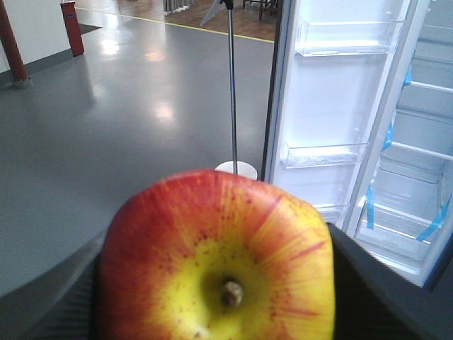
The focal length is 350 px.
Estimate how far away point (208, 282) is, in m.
0.092
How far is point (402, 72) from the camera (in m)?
1.105
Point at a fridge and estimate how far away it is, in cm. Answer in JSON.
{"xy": [359, 143], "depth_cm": 118.0}
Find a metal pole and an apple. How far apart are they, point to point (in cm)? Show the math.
Metal pole: pixel (235, 163), depth ≈ 212.1 cm
Apple: pixel (214, 255), depth ≈ 9.0 cm
Gap in the image plane ≈ 6.4 cm
Depth gap = 212.1 − 9.0 = 203.1 cm
Total distance = √(gap in the image plane² + depth gap²) = √(6.4² + 203.1²) = 203.2 cm
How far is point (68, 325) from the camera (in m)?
0.075
